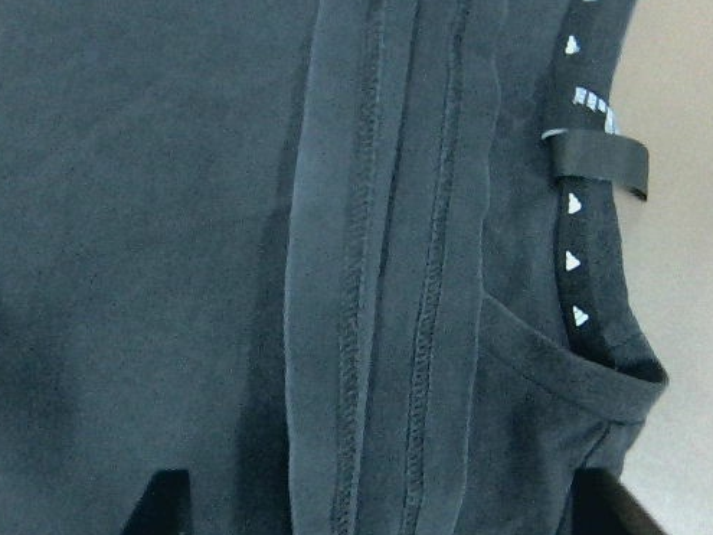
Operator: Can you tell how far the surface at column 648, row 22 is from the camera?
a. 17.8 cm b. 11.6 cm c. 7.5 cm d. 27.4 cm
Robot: d
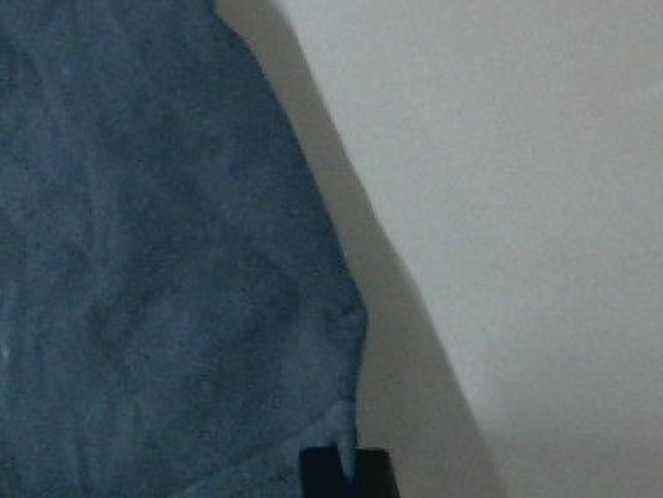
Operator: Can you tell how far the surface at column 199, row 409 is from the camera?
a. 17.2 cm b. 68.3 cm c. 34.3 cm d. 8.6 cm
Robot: a
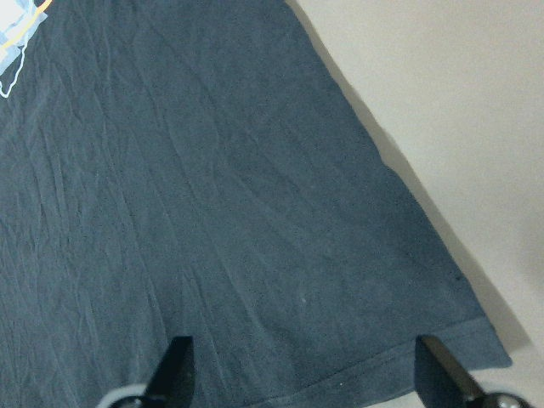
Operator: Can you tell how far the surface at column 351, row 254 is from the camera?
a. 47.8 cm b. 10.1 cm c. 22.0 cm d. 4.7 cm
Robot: c
